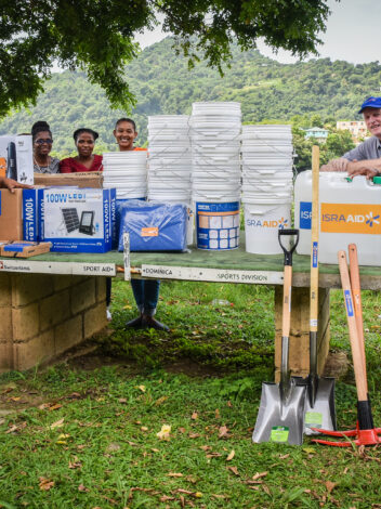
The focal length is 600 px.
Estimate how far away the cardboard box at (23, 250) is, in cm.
417.6
